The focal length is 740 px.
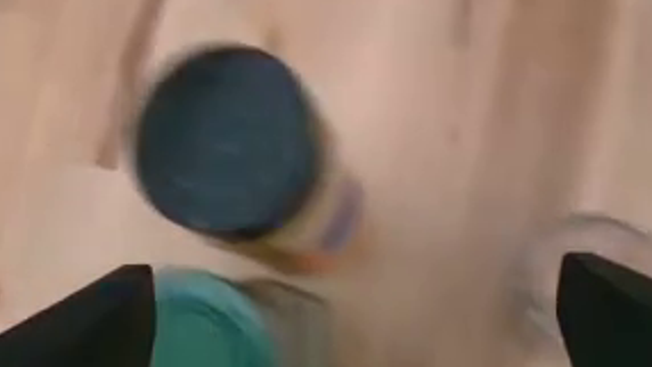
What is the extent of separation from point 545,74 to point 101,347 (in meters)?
0.223

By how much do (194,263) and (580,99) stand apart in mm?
154

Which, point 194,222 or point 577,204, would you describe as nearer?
point 194,222

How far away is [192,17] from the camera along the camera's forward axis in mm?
299

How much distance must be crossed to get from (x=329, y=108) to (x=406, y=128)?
0.031 metres

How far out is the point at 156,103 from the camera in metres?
0.171

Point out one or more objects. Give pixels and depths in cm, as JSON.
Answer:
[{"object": "black-lidded orange jar", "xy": [233, 153], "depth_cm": 16.6}]

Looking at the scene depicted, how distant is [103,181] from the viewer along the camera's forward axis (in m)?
0.291

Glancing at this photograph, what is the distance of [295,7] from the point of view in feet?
0.962

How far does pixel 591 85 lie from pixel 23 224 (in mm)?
224

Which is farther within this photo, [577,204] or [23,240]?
[23,240]

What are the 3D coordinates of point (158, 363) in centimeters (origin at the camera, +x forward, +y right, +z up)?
(16.3, -3.8, -4.0)

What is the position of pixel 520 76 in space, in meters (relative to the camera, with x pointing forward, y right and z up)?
(0.275, 0.071, 0.039)

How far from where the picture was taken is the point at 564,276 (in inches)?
4.29

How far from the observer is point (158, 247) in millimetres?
282

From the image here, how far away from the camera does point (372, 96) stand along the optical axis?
0.282 meters

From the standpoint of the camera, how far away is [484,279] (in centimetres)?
26.3

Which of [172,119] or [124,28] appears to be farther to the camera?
[124,28]
